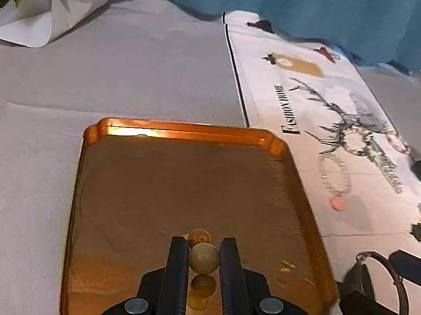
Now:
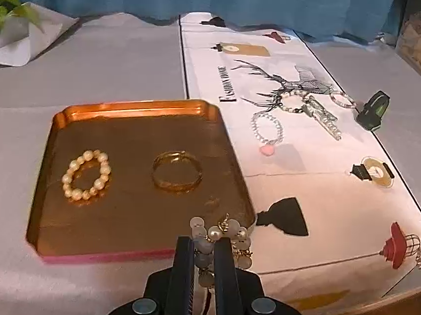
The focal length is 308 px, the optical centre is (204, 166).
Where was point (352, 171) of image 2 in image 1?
[411, 231]
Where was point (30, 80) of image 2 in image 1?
[48, 67]
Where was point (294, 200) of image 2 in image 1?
[364, 268]
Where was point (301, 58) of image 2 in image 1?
[353, 85]
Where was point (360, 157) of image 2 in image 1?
[417, 215]
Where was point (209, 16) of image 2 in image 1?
[256, 17]
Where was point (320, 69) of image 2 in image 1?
[372, 100]
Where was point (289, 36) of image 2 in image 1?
[338, 55]
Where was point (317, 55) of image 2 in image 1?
[367, 82]
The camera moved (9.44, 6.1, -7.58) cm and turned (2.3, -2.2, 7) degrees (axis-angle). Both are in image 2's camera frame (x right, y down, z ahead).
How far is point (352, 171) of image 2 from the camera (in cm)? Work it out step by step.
Match in image 1: (411, 231)
Lens distortion: too large to triangulate
Depth ≈ 40.9 cm
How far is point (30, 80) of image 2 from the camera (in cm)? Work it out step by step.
Match in image 1: (48, 67)
Lens distortion: too large to triangulate
Depth ≈ 51.3 cm
